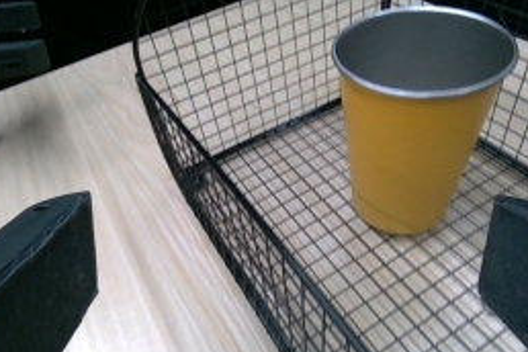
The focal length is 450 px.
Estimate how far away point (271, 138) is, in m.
0.374
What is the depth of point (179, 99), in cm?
44.3
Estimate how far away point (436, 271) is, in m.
0.260
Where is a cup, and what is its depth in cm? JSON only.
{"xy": [426, 60], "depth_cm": 26.0}
